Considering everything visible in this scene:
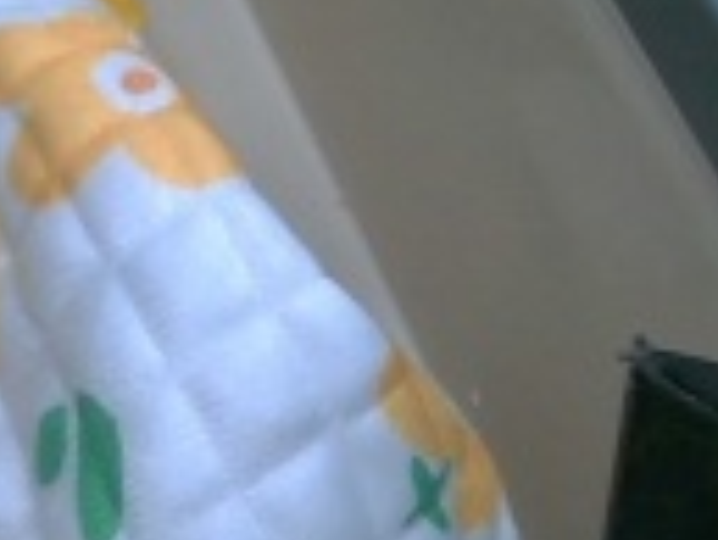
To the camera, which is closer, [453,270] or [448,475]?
[448,475]

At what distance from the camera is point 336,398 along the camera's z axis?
106 millimetres

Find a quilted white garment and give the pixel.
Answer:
(197,526)

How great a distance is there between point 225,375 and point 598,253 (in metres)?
0.06

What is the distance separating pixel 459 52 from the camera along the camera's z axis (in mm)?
168

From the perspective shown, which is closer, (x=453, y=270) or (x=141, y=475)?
(x=141, y=475)

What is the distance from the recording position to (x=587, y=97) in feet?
0.48

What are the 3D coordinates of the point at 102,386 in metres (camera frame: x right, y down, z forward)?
(-0.022, 0.010, 0.105)

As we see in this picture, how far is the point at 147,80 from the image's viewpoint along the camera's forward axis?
0.12 meters

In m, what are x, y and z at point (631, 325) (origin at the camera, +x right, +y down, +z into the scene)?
(0.031, 0.007, 0.153)

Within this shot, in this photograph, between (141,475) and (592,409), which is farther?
(592,409)

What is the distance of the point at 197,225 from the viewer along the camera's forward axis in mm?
108

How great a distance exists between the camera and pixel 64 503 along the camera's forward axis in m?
0.10

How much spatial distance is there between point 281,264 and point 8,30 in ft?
0.13

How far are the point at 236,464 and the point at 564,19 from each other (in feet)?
0.23

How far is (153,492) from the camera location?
10.1 cm

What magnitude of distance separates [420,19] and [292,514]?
0.299ft

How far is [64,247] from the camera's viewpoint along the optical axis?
109mm
